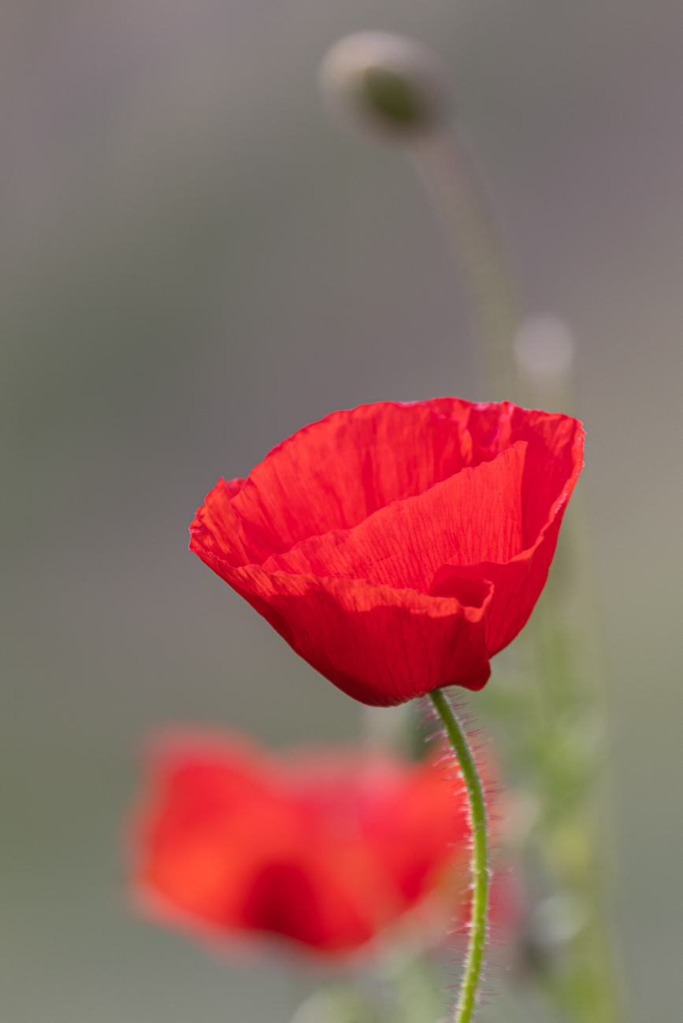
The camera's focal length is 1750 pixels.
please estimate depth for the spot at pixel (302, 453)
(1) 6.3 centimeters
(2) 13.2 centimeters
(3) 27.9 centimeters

(3)

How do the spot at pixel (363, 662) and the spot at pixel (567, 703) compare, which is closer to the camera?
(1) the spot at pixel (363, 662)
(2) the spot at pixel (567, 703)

(1)

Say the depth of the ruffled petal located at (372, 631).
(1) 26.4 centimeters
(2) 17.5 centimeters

(1)

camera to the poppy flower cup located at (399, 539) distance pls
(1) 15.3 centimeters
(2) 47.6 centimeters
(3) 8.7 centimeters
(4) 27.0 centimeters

(4)

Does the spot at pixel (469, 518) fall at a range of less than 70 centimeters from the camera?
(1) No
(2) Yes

(2)

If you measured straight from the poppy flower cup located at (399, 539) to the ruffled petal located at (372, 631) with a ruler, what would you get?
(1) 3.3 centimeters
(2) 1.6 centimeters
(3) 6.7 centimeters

(2)

